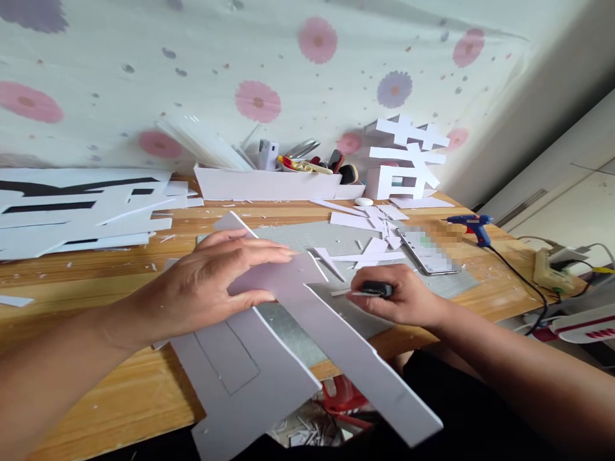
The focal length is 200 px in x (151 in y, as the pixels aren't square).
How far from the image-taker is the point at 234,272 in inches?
6.14

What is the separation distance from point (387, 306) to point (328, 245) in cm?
22.8

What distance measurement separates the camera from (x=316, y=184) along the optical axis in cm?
51.3

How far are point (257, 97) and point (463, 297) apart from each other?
668mm

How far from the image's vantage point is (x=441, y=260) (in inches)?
14.33

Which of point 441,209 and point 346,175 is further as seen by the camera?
point 441,209

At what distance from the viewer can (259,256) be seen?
0.533 ft

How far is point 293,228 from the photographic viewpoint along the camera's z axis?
42.7cm

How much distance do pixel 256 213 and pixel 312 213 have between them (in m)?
0.12

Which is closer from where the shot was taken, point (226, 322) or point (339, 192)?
point (226, 322)

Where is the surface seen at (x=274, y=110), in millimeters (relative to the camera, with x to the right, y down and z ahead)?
(-74, -368, 477)

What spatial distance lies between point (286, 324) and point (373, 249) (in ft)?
0.85

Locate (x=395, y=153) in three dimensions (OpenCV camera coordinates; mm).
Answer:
(235, -274, 500)

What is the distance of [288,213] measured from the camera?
47.6 centimetres

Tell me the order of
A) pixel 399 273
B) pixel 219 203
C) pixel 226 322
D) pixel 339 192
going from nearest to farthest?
pixel 399 273
pixel 226 322
pixel 219 203
pixel 339 192

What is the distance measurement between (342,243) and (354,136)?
1.370 feet

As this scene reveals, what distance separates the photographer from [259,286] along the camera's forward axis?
203 mm

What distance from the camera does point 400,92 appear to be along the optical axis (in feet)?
1.51

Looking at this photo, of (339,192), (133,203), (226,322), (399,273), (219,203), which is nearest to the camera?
(399,273)

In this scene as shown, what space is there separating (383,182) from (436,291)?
0.38m

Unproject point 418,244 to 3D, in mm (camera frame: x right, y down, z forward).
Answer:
(237, 40, 398)

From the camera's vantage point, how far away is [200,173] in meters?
0.43

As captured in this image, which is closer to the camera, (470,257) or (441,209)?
(470,257)
